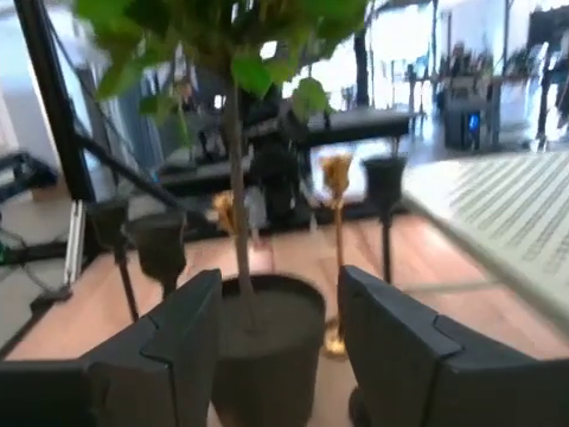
### Is the plant pot seen at (264, 380) still farther away than 78 millimeters along the line the tool tip is pointing?
yes

### Which direction and how far sideways to align the fingertips with the black holder seen at (157, 230)? (Unit: mm)
53 millimeters left

### If the end effector travels 30 millimeters straight along where it's pointed, does it stop short of the black holder seen at (157, 230)?
yes

### Vertical offset of the plant pot seen at (264, 380) w.r.t. gripper axis, gripper frame. (Unit: mm)
139 millimeters down

